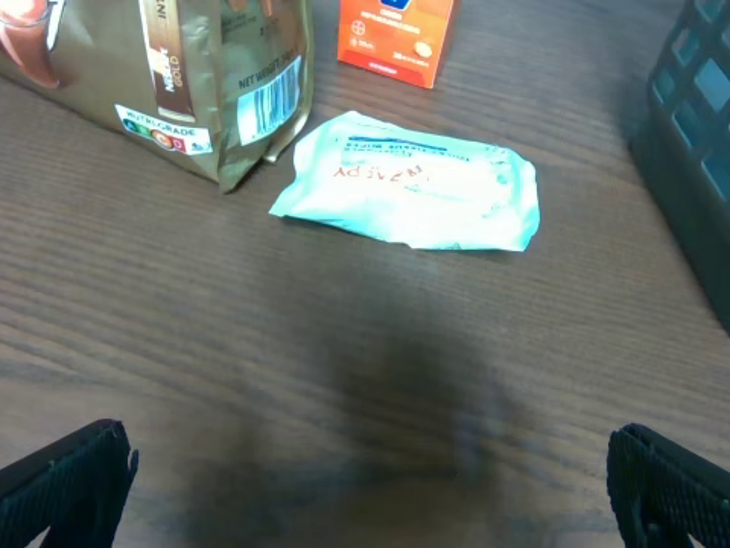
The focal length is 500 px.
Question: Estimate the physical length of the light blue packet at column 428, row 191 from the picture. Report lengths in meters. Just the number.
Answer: 0.128

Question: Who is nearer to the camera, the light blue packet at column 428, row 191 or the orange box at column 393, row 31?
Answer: light blue packet

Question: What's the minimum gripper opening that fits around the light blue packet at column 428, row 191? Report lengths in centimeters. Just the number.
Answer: 5.6

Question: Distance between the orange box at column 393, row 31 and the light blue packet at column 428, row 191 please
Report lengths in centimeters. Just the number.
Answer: 12.9

